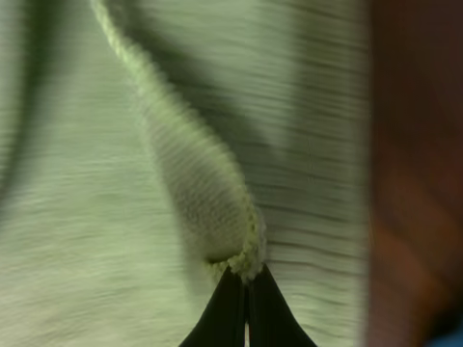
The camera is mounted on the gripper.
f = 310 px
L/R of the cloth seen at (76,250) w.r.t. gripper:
left
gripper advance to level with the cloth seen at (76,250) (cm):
2.0
